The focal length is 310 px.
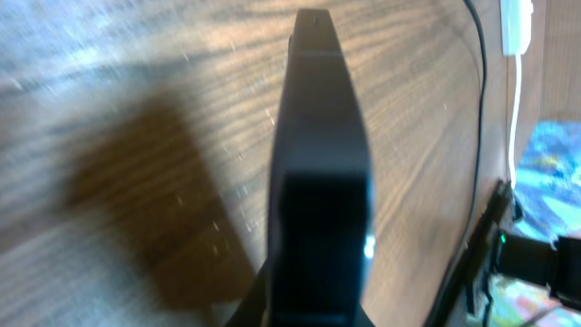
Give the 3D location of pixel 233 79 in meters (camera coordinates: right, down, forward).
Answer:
(-0.026, -0.038, 0.141)

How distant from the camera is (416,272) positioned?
0.320 meters

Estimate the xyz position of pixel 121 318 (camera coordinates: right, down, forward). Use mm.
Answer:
(-66, 60, 118)

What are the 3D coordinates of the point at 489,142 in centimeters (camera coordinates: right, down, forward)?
(30.3, -3.2, 46.4)

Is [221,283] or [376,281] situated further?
[376,281]

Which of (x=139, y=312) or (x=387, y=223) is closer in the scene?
(x=139, y=312)

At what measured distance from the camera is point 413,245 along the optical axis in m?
0.306

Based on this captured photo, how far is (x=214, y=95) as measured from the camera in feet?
0.444

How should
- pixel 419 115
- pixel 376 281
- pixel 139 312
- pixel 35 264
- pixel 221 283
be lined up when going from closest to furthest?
pixel 35 264 → pixel 139 312 → pixel 221 283 → pixel 376 281 → pixel 419 115

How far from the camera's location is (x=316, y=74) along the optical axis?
6.7cm

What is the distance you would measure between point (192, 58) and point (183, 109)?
2.1 centimetres

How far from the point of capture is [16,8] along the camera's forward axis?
0.289ft

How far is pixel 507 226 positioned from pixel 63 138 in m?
0.571

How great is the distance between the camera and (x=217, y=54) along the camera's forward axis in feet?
0.440

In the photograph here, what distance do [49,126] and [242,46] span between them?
0.083 metres

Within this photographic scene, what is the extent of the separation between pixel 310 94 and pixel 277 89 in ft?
0.340

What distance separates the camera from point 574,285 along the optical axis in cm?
34.8

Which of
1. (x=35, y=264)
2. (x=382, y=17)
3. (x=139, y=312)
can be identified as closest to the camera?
(x=35, y=264)

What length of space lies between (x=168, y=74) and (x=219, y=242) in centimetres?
7.8

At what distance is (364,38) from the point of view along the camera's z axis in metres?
0.208

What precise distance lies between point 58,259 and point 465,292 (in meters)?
0.431

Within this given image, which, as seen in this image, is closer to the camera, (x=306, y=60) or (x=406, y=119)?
(x=306, y=60)

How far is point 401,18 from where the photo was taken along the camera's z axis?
0.241 meters
